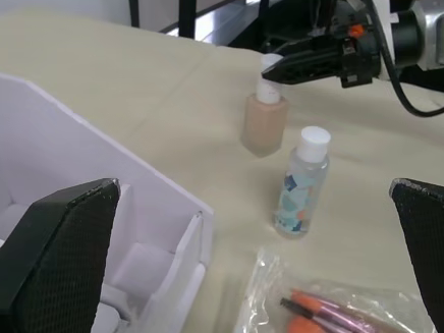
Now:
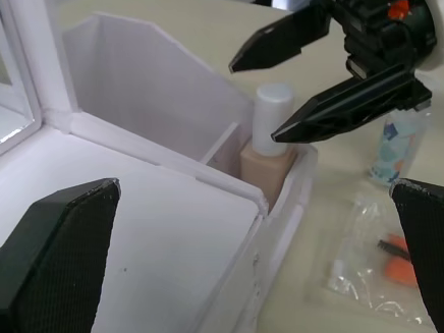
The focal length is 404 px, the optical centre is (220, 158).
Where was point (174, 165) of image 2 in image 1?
hidden
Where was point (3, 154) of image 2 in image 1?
out of view
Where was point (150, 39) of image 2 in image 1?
[26, 97]
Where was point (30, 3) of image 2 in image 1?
out of view
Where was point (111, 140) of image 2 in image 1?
out of view
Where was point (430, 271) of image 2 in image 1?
on the gripper
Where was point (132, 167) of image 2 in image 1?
out of view
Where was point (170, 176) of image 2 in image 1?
hidden
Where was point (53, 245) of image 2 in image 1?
on the gripper
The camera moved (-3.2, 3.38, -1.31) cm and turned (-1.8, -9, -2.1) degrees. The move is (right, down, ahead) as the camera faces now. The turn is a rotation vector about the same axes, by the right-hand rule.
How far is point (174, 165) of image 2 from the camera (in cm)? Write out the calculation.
Match in image 1: hidden, so can't triangulate
Depth ~ 18.8 cm
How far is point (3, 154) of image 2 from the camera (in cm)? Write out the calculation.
Match in image 1: out of view, so can't triangulate
Depth ~ 19.6 cm
